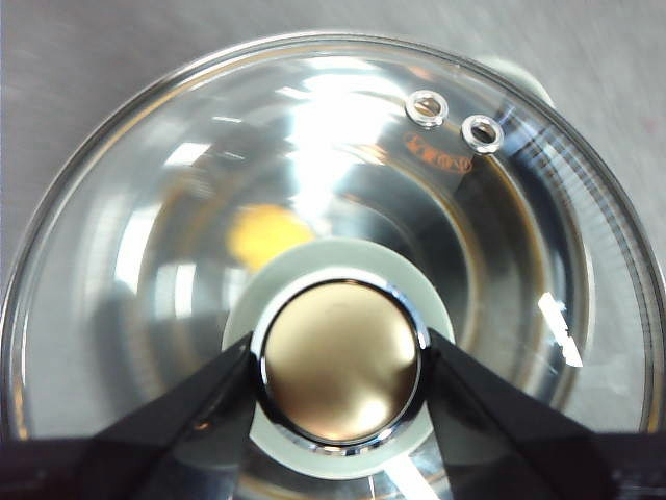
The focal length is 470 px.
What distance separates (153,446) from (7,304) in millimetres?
120

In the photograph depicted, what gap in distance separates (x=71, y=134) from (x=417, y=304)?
33.5 centimetres

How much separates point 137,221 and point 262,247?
5.8 cm

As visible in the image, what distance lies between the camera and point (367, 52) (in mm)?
189

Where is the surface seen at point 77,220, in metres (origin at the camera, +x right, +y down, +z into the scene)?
(-0.094, -0.011, 0.170)

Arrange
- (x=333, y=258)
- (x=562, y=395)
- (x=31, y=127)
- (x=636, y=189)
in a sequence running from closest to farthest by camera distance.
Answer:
(x=333, y=258), (x=562, y=395), (x=31, y=127), (x=636, y=189)

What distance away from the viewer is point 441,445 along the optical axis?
0.358 feet

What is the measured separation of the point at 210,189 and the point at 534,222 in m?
0.138

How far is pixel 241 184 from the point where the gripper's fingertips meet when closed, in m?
0.105

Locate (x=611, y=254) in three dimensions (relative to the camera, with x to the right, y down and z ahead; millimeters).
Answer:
(111, 2, 195)

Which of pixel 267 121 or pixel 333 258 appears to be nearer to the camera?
pixel 333 258

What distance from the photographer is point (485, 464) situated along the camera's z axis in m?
0.086

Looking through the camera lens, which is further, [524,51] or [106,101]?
[524,51]

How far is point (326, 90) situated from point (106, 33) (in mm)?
272

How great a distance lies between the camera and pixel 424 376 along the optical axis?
0.117 meters

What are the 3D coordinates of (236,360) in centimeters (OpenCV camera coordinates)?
(-2.4, 2.6, 11.0)

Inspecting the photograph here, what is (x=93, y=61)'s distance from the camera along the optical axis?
0.368m

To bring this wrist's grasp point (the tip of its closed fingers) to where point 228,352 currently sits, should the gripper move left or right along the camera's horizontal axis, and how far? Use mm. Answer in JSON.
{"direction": "left", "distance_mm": 27}

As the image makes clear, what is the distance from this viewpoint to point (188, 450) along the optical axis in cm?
8.1

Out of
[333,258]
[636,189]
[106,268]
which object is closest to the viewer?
[333,258]

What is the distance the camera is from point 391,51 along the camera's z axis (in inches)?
7.46

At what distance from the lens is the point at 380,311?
113 mm

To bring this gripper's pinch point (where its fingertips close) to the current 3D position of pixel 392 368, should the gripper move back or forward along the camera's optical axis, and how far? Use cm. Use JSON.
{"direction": "back", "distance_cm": 2.2}

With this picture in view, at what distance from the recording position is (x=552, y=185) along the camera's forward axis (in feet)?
0.641

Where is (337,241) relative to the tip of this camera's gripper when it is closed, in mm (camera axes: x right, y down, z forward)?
(-1, -30, 1)

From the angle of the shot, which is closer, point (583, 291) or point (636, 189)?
point (583, 291)

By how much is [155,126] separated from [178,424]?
0.129 meters
